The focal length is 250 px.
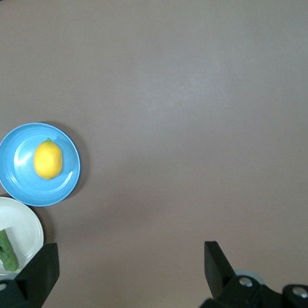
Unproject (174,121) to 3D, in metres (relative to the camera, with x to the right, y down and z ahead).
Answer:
(0.048, -0.077, 0.594)

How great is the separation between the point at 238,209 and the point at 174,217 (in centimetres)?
16.1

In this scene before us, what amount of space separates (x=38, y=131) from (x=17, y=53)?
0.613ft

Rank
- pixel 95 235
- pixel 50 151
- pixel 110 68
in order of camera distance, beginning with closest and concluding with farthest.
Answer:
pixel 50 151, pixel 110 68, pixel 95 235

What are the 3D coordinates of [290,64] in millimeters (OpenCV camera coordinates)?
(322, -211, 587)

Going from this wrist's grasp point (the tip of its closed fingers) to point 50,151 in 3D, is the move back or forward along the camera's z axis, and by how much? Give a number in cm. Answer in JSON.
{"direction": "forward", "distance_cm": 37.7}

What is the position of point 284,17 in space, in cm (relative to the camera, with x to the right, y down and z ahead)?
(30.1, -31.5, 57.5)

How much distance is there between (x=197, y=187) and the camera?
611 mm

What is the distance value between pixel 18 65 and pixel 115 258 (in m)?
0.524

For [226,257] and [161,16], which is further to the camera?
[226,257]

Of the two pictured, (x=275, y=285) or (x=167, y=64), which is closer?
(x=167, y=64)

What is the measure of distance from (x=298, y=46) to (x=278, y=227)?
17.28 inches

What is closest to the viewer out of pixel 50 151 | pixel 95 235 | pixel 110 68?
pixel 50 151

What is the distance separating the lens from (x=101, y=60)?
22.65 inches

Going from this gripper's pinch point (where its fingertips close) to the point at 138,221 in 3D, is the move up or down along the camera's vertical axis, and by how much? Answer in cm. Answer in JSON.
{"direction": "down", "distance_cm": 10.6}

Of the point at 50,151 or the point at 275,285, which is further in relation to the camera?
the point at 275,285

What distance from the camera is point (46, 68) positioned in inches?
22.60

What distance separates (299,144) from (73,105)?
55.2cm

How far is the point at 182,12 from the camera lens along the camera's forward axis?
56.9 cm

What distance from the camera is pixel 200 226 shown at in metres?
0.622

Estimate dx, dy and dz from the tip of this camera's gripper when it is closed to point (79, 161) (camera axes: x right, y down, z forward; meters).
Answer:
(-0.160, -0.043, 0.411)

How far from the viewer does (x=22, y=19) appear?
56.2 cm

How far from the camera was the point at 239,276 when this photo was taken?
0.114m

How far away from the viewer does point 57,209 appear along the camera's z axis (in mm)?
609

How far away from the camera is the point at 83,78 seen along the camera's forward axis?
0.579 m

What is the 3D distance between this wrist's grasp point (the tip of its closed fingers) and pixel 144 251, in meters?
0.498

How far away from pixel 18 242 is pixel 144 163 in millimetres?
372
